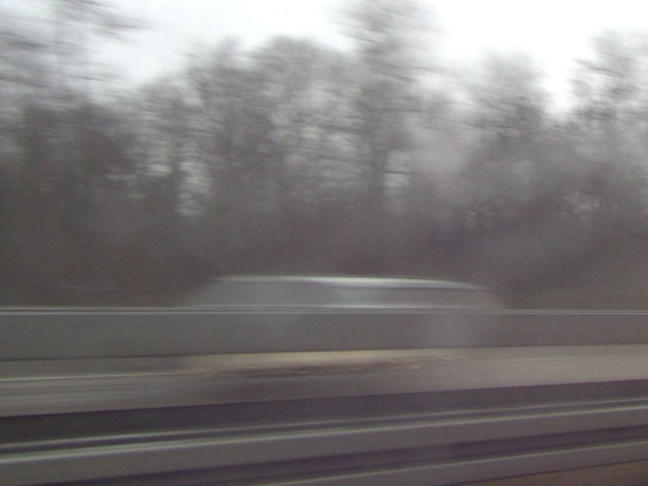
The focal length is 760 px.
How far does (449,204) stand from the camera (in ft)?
134

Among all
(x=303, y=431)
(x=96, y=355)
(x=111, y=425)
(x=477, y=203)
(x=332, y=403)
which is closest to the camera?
(x=96, y=355)

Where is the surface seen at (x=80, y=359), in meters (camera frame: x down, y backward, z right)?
(0.47, -3.35, -0.99)

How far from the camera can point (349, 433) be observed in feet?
11.4

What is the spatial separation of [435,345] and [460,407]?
56cm

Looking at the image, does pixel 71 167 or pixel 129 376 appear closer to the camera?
pixel 129 376

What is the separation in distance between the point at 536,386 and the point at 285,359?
191 cm

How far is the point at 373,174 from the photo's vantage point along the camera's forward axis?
124 ft

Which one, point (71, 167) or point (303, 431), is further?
point (71, 167)

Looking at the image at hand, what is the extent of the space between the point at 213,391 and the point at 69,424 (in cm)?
67

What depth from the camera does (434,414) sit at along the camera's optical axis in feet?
13.4

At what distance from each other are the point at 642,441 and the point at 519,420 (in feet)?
2.75

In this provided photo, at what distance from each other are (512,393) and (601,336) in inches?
28.6

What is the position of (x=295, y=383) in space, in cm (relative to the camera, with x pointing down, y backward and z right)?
(72, -411, -14)

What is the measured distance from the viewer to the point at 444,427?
3628mm

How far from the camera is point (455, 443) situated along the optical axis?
3.69 meters

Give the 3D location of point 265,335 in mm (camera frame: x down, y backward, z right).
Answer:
(409, -3572, -259)

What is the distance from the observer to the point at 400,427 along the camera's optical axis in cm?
359

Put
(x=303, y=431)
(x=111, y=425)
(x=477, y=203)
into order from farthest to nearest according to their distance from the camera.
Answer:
(x=477, y=203) → (x=111, y=425) → (x=303, y=431)

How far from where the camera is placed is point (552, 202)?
4028 cm

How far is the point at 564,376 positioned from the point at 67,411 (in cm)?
281

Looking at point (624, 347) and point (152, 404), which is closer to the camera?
point (152, 404)

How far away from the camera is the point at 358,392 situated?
4.32 meters
